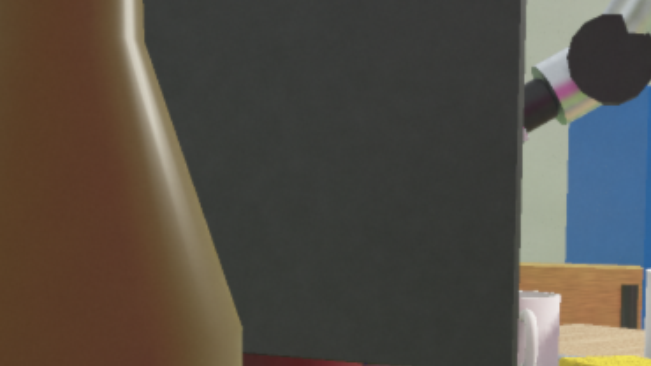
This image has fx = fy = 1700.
**Give me the depth of the spot at x=379, y=338. (Unit: inches)**
Around 34.5 inches

**Could you check if the spot at x=636, y=359 is closer to the camera than 30 inches?**
Nope

**Compute the depth of the spot at x=409, y=352 in camera coordinates. (Unit: inches)**
Around 34.2 inches

